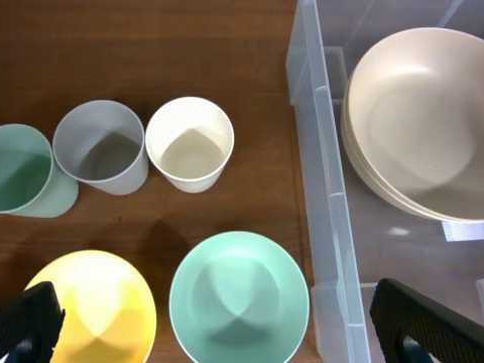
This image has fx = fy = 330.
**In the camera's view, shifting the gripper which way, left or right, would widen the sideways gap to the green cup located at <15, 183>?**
right

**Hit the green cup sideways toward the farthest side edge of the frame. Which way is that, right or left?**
right

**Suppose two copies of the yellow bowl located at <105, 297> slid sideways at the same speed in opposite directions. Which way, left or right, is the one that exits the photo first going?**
left

